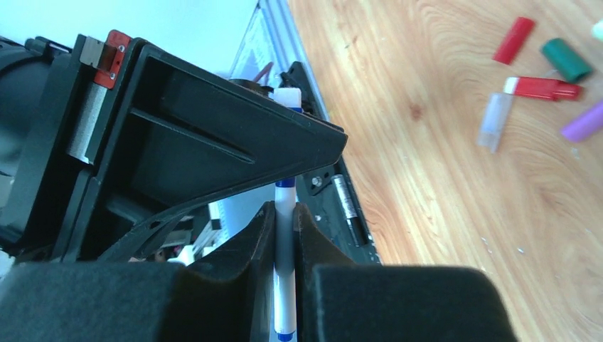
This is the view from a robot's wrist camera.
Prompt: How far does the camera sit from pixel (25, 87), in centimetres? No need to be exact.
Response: 12 centimetres

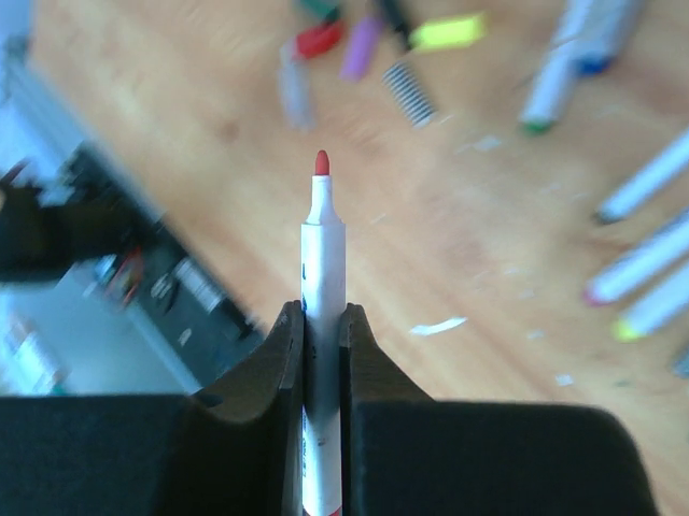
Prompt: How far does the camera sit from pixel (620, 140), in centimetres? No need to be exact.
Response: 20 centimetres

